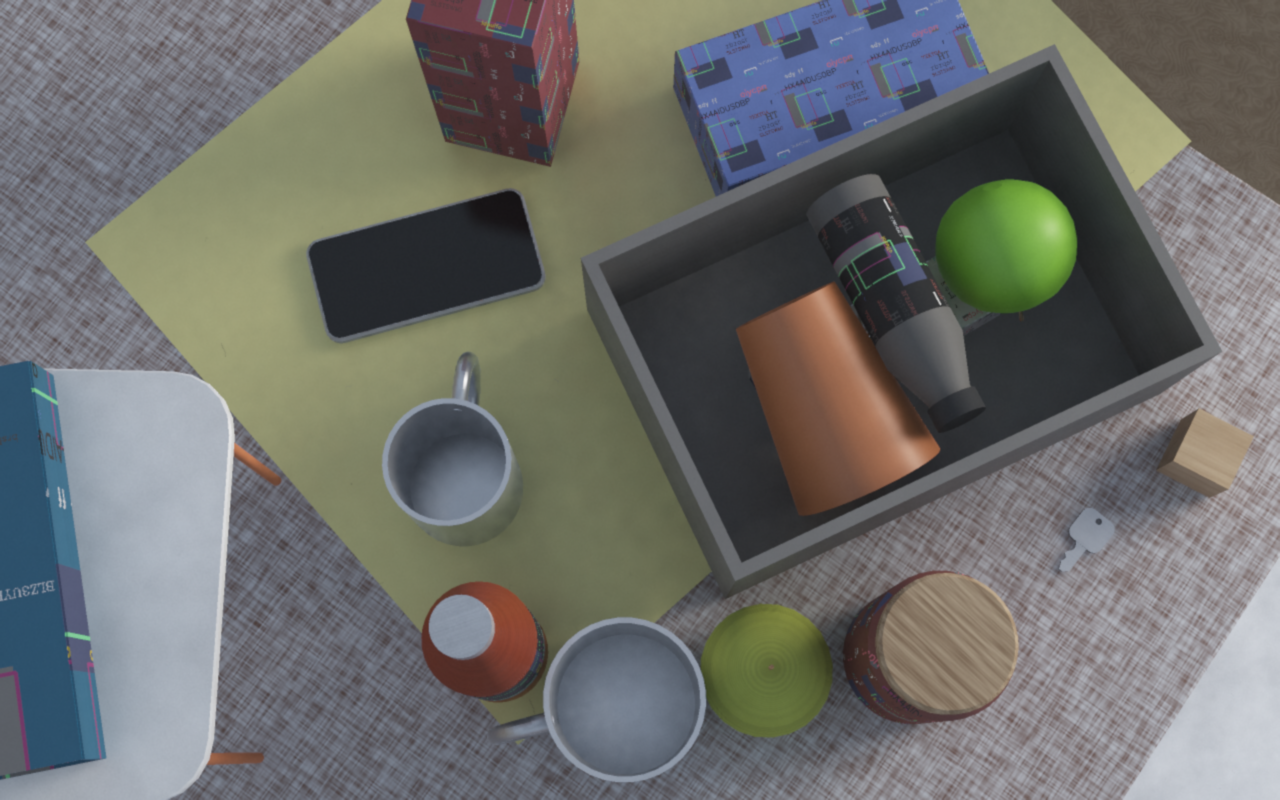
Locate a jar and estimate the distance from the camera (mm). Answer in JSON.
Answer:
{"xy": [931, 649], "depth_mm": 927}

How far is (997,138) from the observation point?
1130mm

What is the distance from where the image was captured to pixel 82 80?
114.2 centimetres

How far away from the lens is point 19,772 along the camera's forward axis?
837 millimetres

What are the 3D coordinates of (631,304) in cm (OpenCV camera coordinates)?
(-0.5, -6.0, 110.9)

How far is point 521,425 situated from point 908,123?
0.298m

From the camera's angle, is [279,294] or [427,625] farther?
[279,294]

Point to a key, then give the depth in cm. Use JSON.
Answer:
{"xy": [1086, 536], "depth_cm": 108.1}

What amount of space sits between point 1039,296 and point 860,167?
0.432 feet

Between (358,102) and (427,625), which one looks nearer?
(427,625)

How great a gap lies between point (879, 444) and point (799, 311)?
3.40 inches

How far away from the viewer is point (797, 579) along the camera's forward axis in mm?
1080

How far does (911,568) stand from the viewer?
1.081m

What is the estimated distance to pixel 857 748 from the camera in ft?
3.478

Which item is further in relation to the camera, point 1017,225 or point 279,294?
point 279,294

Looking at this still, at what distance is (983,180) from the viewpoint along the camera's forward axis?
1.124m

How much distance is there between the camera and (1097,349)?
1103mm

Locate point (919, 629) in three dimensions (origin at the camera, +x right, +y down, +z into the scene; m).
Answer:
(0.147, 0.120, 0.929)

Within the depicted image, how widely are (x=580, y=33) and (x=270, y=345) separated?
0.283 meters
